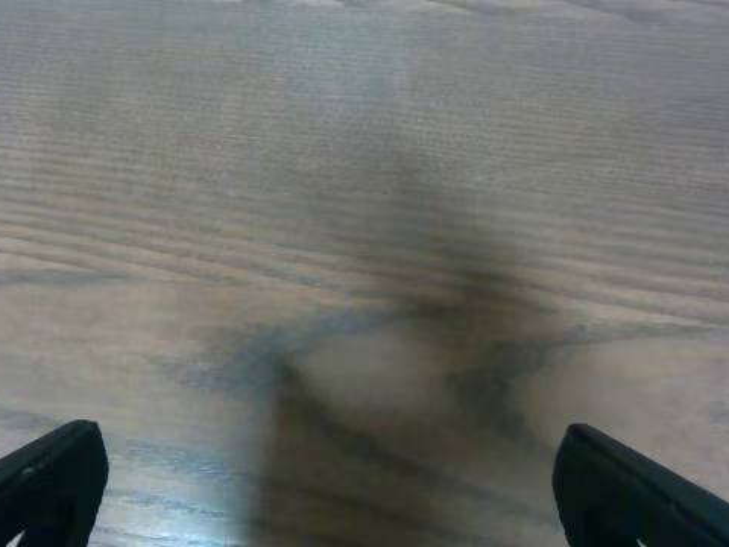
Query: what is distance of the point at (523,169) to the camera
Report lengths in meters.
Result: 0.240m
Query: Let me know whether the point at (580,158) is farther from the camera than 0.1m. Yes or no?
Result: Yes
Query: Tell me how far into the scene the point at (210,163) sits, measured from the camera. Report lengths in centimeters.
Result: 23.5cm
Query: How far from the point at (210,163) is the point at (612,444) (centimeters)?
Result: 20.6cm
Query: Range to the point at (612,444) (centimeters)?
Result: 8.6cm
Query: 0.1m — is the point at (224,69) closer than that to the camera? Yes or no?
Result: No
